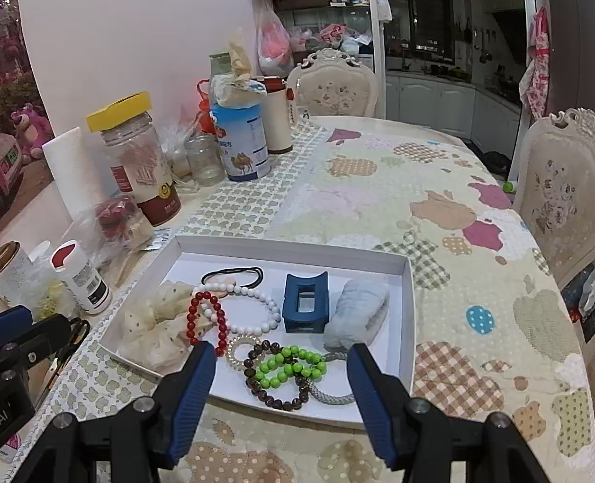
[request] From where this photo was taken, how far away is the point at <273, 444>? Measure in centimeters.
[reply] 21
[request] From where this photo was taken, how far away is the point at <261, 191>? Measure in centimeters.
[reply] 56
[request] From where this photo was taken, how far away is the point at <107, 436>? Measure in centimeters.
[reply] 6
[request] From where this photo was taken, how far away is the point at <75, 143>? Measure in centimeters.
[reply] 37
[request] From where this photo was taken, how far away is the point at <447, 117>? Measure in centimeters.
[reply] 275
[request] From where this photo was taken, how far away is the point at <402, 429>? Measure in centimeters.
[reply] 7
